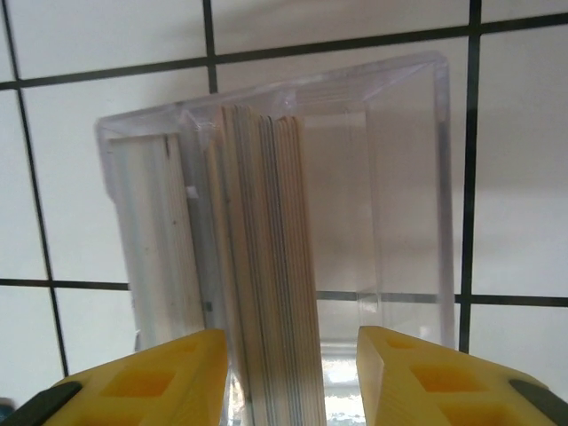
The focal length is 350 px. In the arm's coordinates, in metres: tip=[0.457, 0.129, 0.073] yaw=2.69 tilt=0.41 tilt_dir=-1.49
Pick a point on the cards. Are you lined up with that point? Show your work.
Cards: at (266, 267)
Spot straight below the gripper: (291, 346)
Error right in the image ≈ -0.003 m
Error up in the image ≈ 0.024 m
Image right, in the arm's axes = (cos(yaw), sin(yaw)) = (cos(2.69), sin(2.69)) = (-0.900, 0.436)
Image up, in the arm's axes = (-sin(yaw), cos(yaw)) = (-0.436, -0.900)
Move = error right * image right + error up * image up = -0.003 * (-0.900, 0.436) + 0.024 * (-0.436, -0.900) = (-0.008, -0.023) m
Goal = tip + move = (0.457, 0.129) + (-0.008, -0.023) = (0.449, 0.106) m
Distance to move = sqrt((-0.008)^2 + (-0.023)^2) = 0.024 m
Lined up (within 0.02 m)? 0.024 >= 0.02, so no
